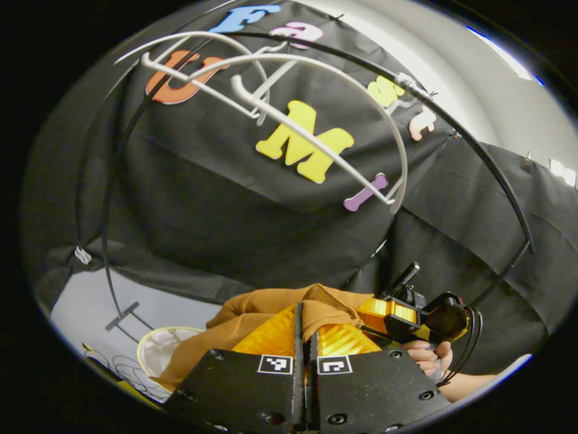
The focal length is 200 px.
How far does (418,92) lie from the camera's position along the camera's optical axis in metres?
0.15

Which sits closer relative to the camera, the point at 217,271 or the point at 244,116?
the point at 244,116

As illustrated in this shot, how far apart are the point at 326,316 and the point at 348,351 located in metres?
0.04

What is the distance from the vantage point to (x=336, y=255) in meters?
0.99

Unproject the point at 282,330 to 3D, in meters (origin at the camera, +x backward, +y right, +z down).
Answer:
(-0.094, -0.006, 0.074)

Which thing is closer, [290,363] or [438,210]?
[290,363]

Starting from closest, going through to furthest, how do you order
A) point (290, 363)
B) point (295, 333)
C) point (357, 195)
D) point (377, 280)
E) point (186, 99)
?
1. point (290, 363)
2. point (295, 333)
3. point (186, 99)
4. point (357, 195)
5. point (377, 280)

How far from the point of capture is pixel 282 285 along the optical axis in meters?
1.07

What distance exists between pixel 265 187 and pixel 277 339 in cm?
66.5

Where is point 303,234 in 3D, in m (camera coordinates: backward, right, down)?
(-0.866, 0.066, 0.091)

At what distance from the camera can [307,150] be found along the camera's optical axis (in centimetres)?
66.9

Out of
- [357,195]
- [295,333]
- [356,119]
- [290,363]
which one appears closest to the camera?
[290,363]

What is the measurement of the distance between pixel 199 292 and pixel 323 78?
139.1 cm

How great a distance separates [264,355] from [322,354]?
0.03m

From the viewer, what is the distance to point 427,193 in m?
0.83

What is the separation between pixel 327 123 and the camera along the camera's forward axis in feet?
2.06

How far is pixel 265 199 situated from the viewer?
2.415ft

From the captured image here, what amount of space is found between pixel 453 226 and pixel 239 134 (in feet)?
3.32

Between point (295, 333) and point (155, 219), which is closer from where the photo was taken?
point (295, 333)

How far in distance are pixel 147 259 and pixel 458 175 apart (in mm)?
1696

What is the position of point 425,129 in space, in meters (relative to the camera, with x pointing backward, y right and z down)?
(-0.673, 0.652, -0.498)

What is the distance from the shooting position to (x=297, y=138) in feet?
2.09

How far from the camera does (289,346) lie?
7.8cm
